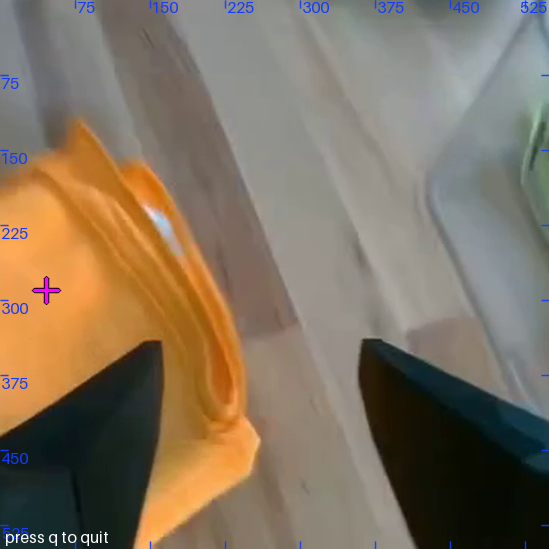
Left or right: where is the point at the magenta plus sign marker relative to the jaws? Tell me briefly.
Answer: The point at the magenta plus sign marker lies to the gripper's left.
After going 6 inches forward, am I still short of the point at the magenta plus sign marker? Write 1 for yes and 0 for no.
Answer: 0
